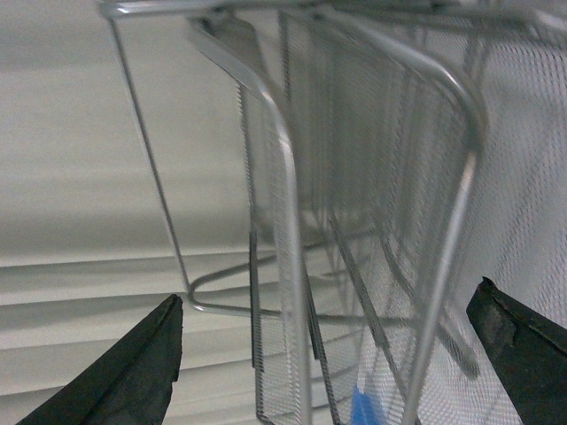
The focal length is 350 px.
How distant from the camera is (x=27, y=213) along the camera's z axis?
17.12 inches

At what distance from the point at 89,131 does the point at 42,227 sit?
0.15 metres

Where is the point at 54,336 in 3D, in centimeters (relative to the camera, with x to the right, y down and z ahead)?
(-34.0, 17.7, 51.7)

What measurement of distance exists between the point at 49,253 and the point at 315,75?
0.41 meters

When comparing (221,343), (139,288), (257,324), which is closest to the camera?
(257,324)

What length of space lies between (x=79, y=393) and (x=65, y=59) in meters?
0.40

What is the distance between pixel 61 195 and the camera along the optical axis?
17.11 inches

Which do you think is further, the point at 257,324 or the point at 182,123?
the point at 182,123

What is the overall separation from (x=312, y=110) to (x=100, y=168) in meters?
0.27

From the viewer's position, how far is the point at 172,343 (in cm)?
9.0

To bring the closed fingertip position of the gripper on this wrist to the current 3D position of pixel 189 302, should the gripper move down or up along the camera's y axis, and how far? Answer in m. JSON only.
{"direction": "down", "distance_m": 0.087}

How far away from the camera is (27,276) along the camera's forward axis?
1.546 feet

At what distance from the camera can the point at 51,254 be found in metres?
0.47

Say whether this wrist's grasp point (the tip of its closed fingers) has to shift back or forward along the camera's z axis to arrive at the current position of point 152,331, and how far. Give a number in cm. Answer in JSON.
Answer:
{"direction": "back", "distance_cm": 1.9}

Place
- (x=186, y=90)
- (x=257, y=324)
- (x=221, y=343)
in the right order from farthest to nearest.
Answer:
(x=221, y=343) > (x=186, y=90) > (x=257, y=324)

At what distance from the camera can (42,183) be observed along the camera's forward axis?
0.42 meters

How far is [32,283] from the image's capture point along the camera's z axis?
47.6 centimetres

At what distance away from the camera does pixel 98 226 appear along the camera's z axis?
466mm

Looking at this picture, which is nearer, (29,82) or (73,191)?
(29,82)

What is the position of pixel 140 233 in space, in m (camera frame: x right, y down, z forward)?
(-0.197, 0.023, 0.484)

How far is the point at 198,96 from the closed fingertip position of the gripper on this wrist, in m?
0.36

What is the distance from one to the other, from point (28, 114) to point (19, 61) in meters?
0.05

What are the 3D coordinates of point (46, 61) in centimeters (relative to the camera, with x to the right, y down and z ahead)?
(-24.4, -16.0, 35.9)

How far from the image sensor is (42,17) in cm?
33.9

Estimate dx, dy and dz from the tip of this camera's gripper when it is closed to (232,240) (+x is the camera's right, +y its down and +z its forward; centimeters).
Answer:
(-8.2, 1.1, 41.0)

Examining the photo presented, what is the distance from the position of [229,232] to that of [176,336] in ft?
1.36

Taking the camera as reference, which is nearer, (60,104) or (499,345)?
(499,345)
